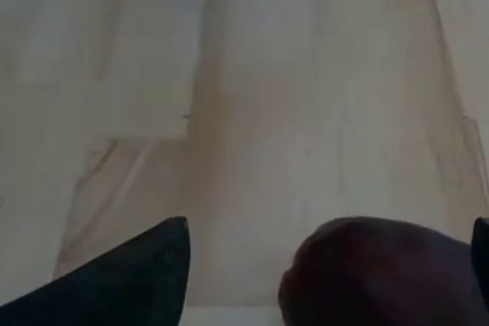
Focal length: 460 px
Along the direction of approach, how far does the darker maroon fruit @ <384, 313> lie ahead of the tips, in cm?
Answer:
1.6 cm
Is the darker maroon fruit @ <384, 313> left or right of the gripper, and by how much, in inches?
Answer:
Right by 0.7 in
